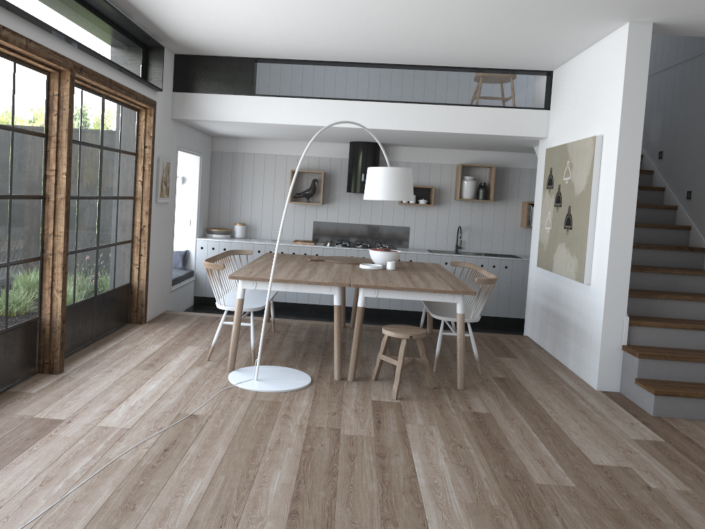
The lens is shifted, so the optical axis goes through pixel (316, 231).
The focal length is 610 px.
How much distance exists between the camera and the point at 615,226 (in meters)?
4.70

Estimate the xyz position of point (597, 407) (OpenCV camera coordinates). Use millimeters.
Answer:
(2013, 1257, 4357)

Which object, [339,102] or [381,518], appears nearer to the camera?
[381,518]

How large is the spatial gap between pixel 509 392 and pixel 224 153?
536 centimetres

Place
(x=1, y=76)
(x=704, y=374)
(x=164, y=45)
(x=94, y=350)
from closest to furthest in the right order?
(x=1, y=76) < (x=704, y=374) < (x=94, y=350) < (x=164, y=45)

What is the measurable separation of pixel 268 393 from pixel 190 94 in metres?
3.69

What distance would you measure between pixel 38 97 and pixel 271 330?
317 centimetres

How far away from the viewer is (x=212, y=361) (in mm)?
4966

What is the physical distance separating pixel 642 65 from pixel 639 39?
20 cm

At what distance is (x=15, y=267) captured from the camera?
4011 mm

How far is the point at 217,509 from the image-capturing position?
2.66 m

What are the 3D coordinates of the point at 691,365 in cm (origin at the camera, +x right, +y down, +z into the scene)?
(275, 98, 447)

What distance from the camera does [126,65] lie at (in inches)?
221

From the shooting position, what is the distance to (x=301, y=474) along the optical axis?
119 inches

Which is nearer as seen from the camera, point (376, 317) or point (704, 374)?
point (704, 374)

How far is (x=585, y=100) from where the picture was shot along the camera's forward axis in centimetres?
541

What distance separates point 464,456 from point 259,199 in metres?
5.69

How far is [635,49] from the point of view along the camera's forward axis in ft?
15.1

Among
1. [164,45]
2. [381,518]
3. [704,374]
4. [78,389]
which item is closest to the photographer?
[381,518]

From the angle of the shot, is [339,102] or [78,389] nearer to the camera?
[78,389]

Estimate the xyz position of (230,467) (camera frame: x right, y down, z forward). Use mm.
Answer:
(-436, 1188, 3070)

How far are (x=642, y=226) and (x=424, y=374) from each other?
104 inches

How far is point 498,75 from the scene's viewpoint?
6.48 m
